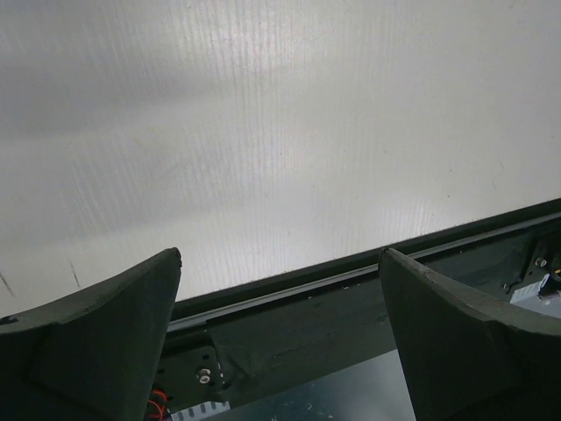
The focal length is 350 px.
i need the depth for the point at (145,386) 11.1 cm
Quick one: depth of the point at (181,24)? 19.5 cm
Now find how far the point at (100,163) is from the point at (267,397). 30.6 cm
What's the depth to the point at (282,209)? 27.9 cm
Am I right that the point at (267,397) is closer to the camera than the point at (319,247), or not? no
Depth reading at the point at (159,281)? 12.4 cm
